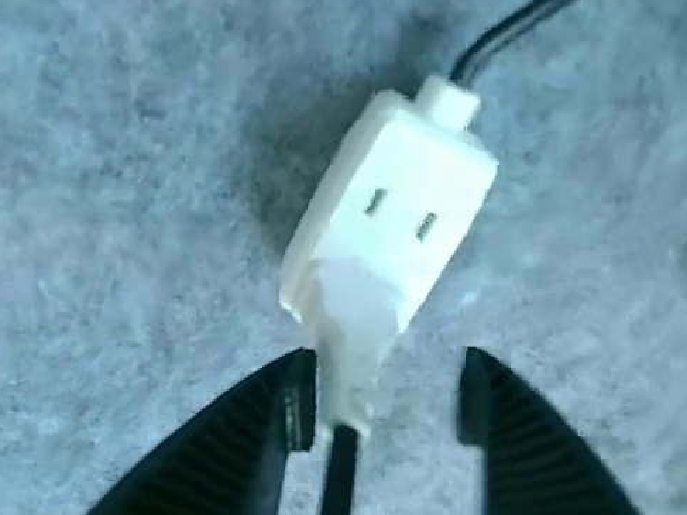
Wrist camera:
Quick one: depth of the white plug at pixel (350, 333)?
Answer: about 119 millimetres
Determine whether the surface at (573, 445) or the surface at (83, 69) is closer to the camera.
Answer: the surface at (573, 445)
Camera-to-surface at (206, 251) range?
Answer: about 150 millimetres
